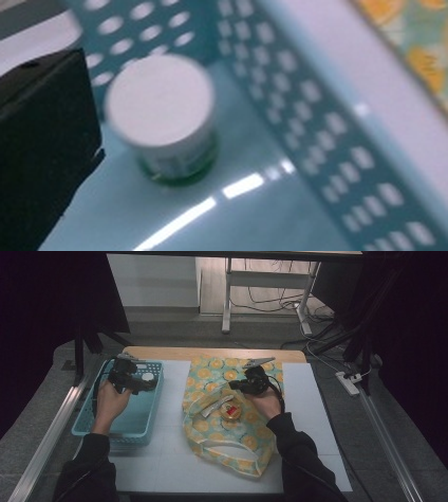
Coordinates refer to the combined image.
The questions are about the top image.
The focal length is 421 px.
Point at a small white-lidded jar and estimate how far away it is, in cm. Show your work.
Location: (163, 112)
Opposite edges: (107, 117), (213, 117)
Apparent span = 213 - 107 = 106 px
True span ~ 4.0 cm
Distance from the camera = focal length * true span / apparent span = 421 * 4.0 / 106 = 15.9 cm
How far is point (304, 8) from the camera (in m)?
0.256
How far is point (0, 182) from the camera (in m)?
0.063
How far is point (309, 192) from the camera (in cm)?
20.5
